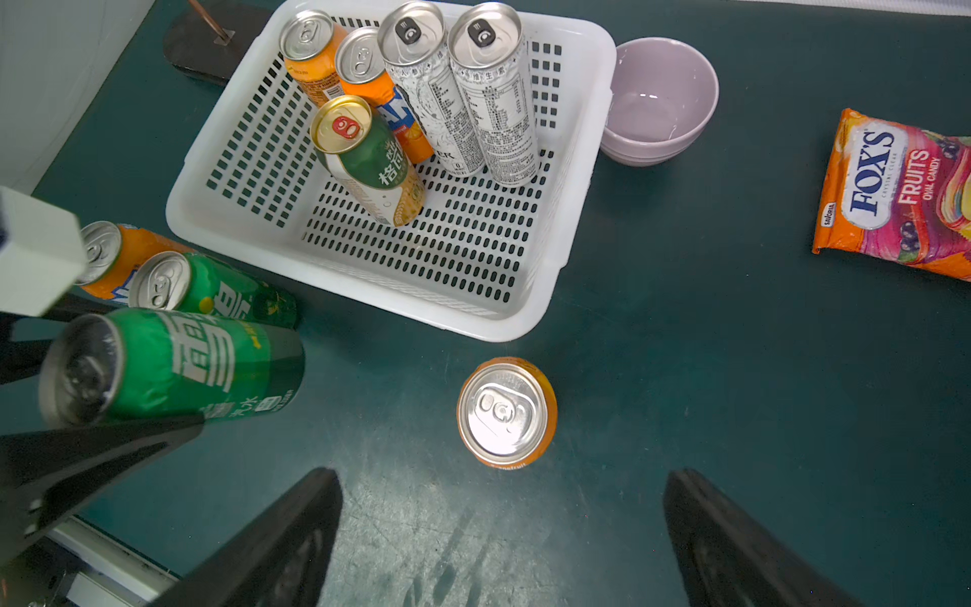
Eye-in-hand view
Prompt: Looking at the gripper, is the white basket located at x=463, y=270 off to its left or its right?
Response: left

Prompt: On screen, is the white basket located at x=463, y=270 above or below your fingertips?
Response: above

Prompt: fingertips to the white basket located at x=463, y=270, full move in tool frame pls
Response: left by 1.4 inches, down by 2.0 inches and forward by 10.7 inches

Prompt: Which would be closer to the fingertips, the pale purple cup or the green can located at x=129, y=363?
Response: green can

